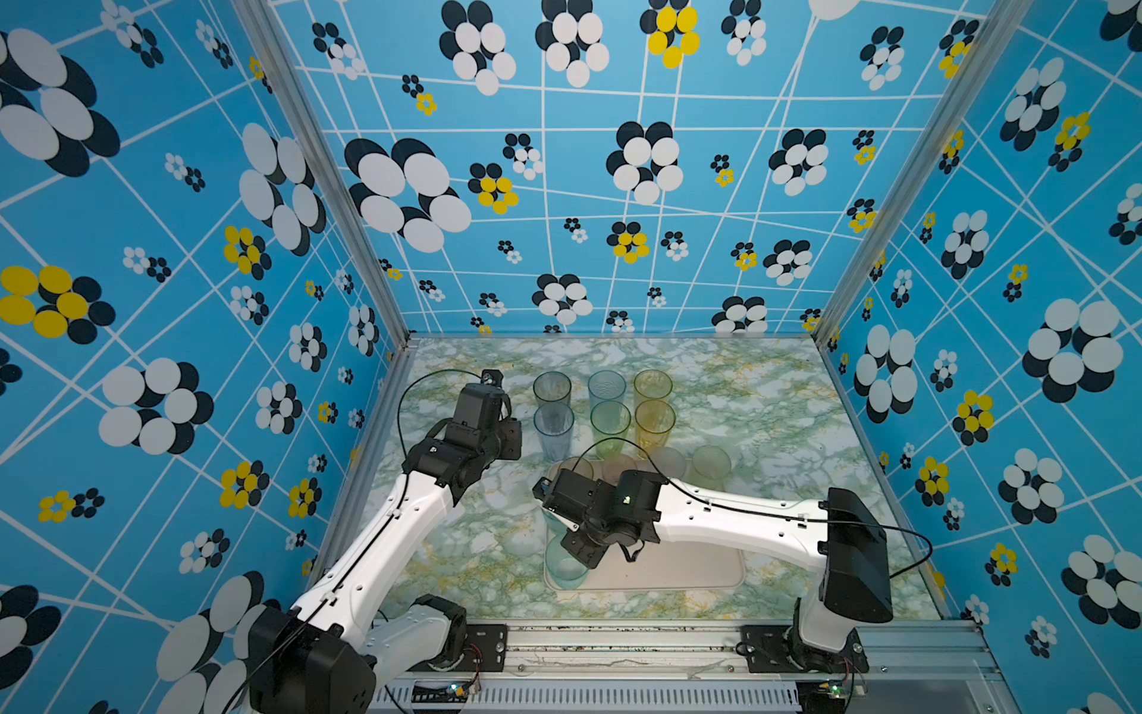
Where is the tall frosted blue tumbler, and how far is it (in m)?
(602, 385), 1.002 m
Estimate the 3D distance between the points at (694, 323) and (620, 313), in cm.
21.7
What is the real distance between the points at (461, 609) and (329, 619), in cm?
31.3
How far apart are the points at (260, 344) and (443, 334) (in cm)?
55.9
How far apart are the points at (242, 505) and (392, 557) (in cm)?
43.6
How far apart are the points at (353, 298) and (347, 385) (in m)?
0.206
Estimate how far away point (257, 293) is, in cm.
73.3
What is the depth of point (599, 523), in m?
0.590
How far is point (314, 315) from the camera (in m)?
0.885
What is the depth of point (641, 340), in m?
1.233
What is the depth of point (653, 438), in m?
0.885
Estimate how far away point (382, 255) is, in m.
1.069
